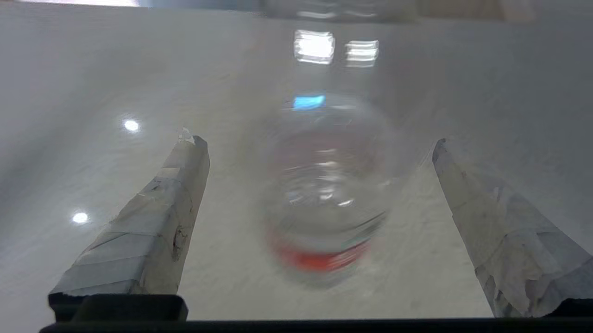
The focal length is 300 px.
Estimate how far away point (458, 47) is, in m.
0.302
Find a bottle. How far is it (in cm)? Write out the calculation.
Position in the image: (328, 160)
Opposite edges: (264, 191), (391, 189)
Apparent size = √((391 − 264)² + (191 − 189)²) = 127 px
True size ≈ 9.6 cm
Distance from the camera = focal length × true size / apparent size = 300 × 9.6 / 127 = 22.7 cm
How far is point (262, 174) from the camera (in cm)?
23.8
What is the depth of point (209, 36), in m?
0.338
